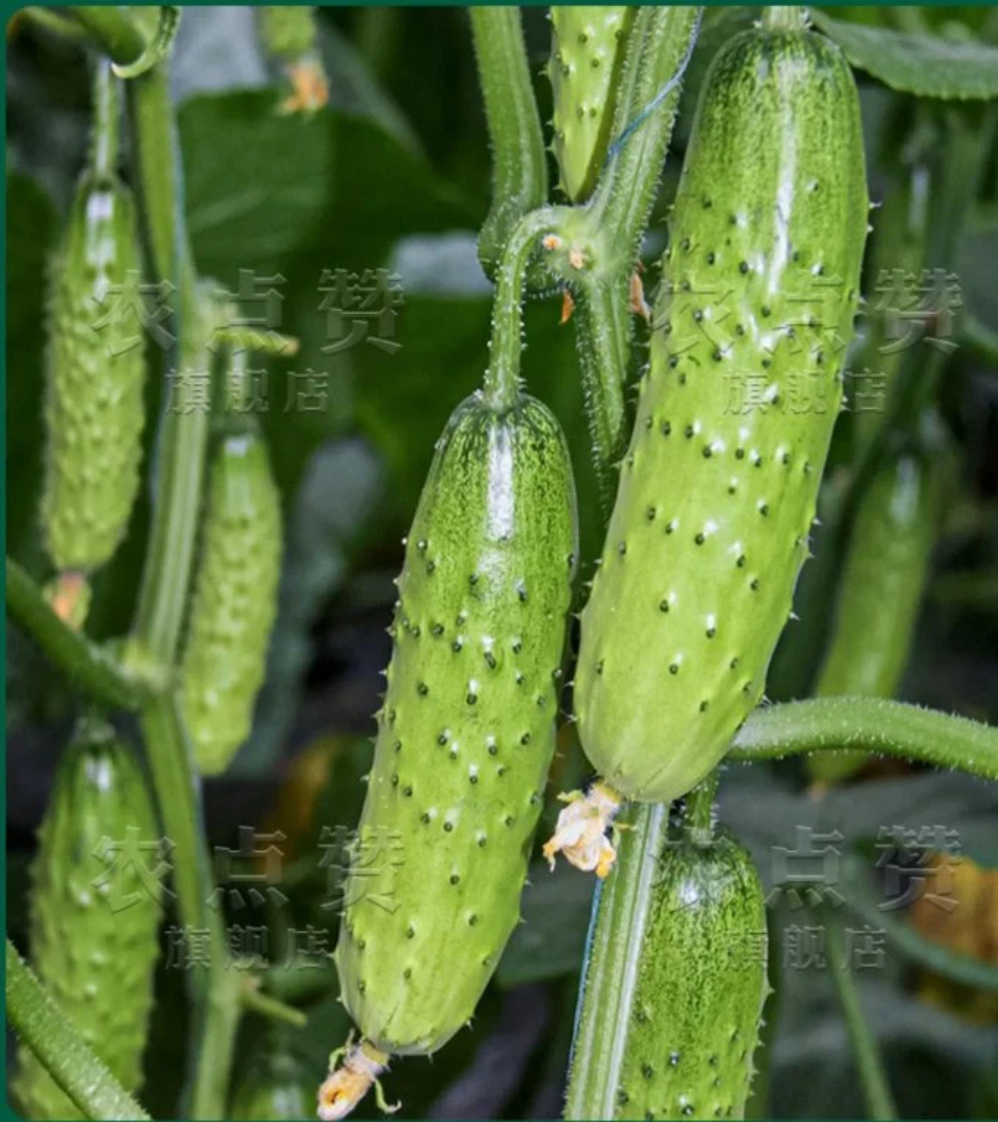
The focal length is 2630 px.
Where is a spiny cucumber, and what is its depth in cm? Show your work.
Pixel: (724, 421)
Endpoints: (571, 849), (812, 34)
Apparent span = √((812 − 571)² + (849 − 34)²) = 850 px
True span ≈ 14.1 cm
Distance = focal length × true span / apparent span = 2630 × 14.1 / 850 = 43.6 cm
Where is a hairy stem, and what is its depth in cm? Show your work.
Pixel: (614, 968)
Endpoints: (581, 1121), (646, 804)
Apparent span = √((646 − 581)² + (1121 − 804)²) = 324 px
True span ≈ 5.5 cm
Distance = focal length × true span / apparent span = 2630 × 5.5 / 324 = 44.6 cm
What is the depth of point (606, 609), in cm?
43.8
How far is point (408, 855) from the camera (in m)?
0.444
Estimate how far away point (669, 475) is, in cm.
43.5
